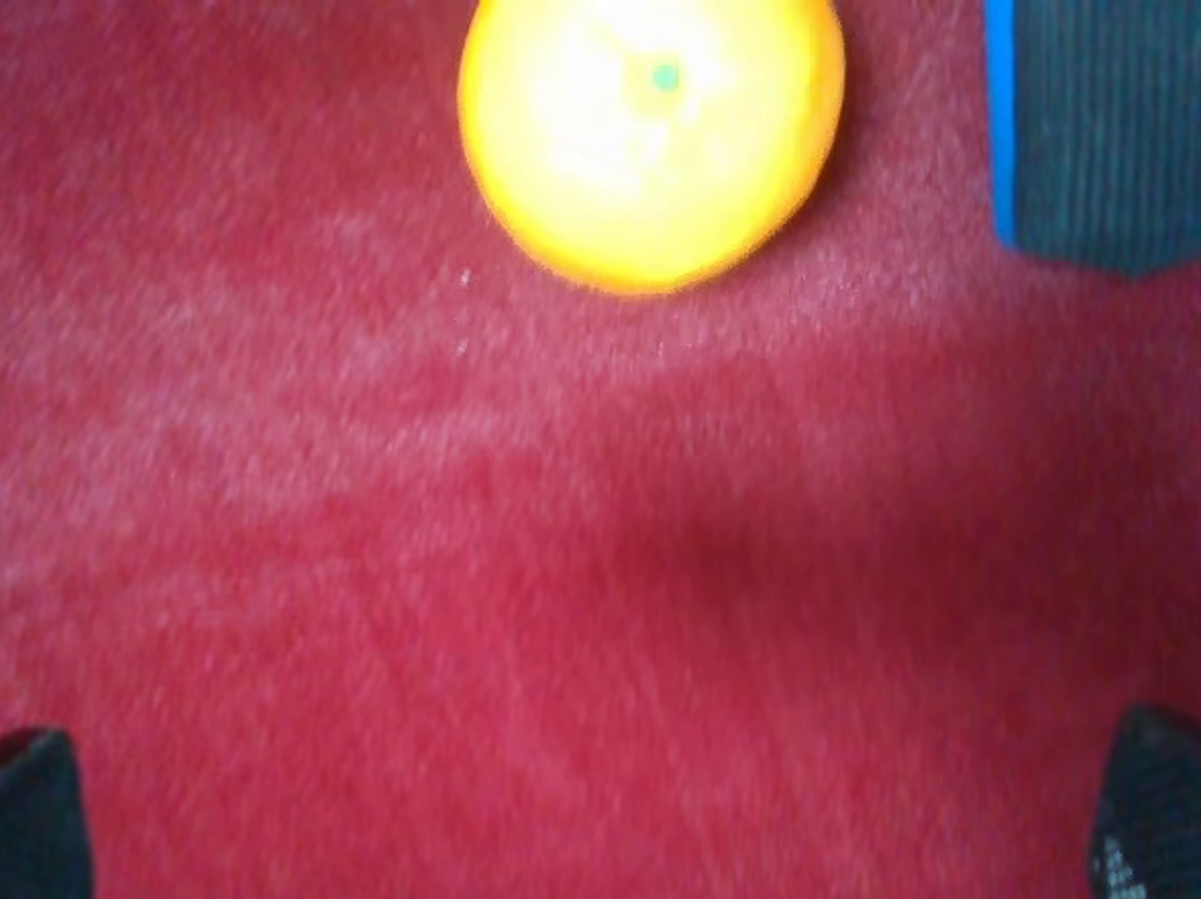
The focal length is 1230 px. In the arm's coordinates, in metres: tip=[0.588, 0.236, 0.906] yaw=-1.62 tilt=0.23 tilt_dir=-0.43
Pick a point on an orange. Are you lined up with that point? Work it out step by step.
Orange: pixel (645, 137)
Where the gripper would land: (507, 487)
Offset right in the picture ≈ 0.022 m
Offset up in the picture ≈ 0.074 m
Picture right, in the arm's axes = (cos(yaw), sin(yaw)) = (cos(-1.62), sin(-1.62)) = (-0.049, -0.999)
Picture up, in the arm's axes = (-sin(yaw), cos(yaw)) = (0.999, -0.049)
Move = offset right · picture right + offset up · picture up = 0.022 · (-0.049, -0.999) + 0.074 · (0.999, -0.049) = (0.073, -0.026) m
Target = tip + move = (0.588, 0.236) + (0.073, -0.026) = (0.661, 0.210) m
Distance to move = √(0.073² + (-0.026)²) = 0.077 m
Lined up (within 0.02 m)? 0.077 ≥ 0.02, so no
